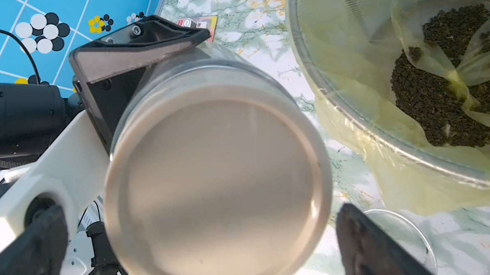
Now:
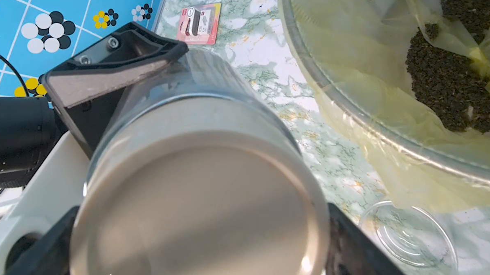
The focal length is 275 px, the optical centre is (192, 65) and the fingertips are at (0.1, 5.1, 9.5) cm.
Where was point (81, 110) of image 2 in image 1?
[101, 88]
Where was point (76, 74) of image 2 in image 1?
[104, 51]
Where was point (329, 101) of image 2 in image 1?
[332, 107]
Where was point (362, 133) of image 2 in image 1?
[362, 135]
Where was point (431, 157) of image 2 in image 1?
[423, 158]
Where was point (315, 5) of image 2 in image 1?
[317, 21]
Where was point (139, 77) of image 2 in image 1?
[164, 56]
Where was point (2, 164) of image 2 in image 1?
[15, 147]
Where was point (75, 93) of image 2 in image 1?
[100, 69]
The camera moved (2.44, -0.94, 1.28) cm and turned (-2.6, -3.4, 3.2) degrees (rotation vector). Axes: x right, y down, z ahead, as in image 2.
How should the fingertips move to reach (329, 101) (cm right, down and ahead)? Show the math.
In image 1: (332, 107)
Lens distortion: small
Corrected for the turn = (332, 107) rotated by (2.6, 3.4, -3.2) degrees = (354, 87)
Parallax in x = 354 - 329 = 25 px
Pixels from centre = 354 - 192 = 162 px
Depth = (focal length × move right - pixels from centre × move ahead) / parallax = (275 × 2.44 - 162 × 1.28) / 25 = (671 - 207.36) / 25 = 463.64 / 25 = 18.5 cm
Right of the camera = (x - centre x) × depth / focal length = (329 - 192) × 18.5 / 275 = 9.2 cm
Down from the camera = (y - centre y) × depth / focal length = (101 - 65) × 18.5 / 275 = 2.4 cm
From the fingertips = (right, down, depth) - fingertips = (9.2, 2.4, 18.5) - (0.1, 5.1, 9.5) = (9.1, -2.7, 9.0) cm
Would closing now pinch that exact spot? no
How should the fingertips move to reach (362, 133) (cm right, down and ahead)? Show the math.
In image 1: (362, 135)
Lens distortion: small
Corrected for the turn = (362, 135) rotated by (2.6, 3.4, -3.2) degrees = (387, 114)
Parallax in x = 387 - 362 = 25 px
Pixels from centre = 387 - 192 = 195 px
Depth = (focal length × move right - pixels from centre × move ahead) / parallax = (275 × 2.44 - 195 × 1.28) / 25 = (671 - 249.6) / 25 = 421.4 / 25 = 16.9 cm
Right of the camera ≈ 10.5 cm
Down from the camera ≈ 3.9 cm
From the fingertips = (right, down, depth) - fingertips = (10.5, 3.9, 16.9) - (0.1, 5.1, 9.5) = (10.4, -1.2, 7.4) cm
Would closing now pinch that exact spot? no
